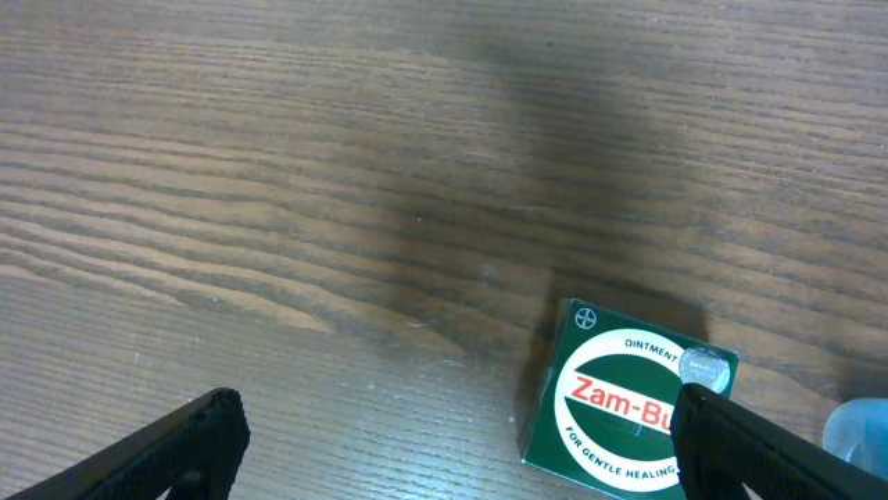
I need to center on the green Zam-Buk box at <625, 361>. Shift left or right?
right
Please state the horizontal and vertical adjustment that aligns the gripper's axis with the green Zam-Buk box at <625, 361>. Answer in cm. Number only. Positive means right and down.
6.5, 3.5
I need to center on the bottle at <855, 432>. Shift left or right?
right
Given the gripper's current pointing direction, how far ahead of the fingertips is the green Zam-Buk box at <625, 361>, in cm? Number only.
5.8
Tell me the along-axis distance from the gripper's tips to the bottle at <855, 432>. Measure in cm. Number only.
5.1
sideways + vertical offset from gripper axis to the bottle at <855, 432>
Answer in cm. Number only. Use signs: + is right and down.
15.5, 6.4
